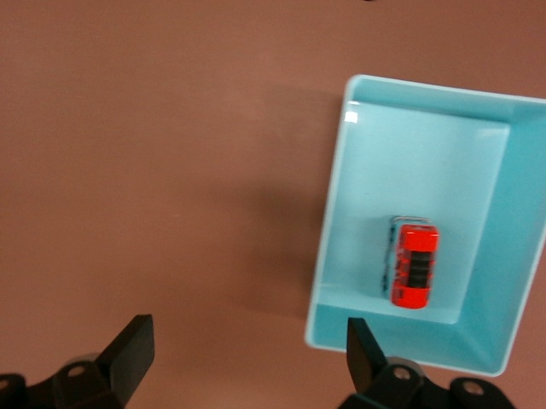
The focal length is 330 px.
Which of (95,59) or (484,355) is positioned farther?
(95,59)

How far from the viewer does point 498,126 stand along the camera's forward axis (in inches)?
17.17

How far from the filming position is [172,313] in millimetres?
517

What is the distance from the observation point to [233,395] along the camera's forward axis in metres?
0.537

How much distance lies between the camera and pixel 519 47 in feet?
1.377

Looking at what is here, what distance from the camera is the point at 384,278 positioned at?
1.585 ft

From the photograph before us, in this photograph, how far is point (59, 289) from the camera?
0.523 meters

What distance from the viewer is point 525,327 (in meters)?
0.486

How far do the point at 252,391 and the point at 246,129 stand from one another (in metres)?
0.415

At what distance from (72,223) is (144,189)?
0.130m

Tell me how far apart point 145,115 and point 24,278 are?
333 millimetres

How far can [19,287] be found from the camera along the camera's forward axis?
1.731 feet

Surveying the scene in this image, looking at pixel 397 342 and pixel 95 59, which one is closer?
pixel 397 342

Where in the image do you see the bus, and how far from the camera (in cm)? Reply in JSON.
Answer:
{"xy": [415, 266], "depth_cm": 42.0}

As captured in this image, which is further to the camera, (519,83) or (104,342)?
(104,342)

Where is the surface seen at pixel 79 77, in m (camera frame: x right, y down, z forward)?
(-0.276, -0.181, 0.463)

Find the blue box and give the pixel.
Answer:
[328,247]

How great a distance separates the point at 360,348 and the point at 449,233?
405 mm

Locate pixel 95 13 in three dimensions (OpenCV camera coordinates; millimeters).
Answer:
(-244, -263, 446)
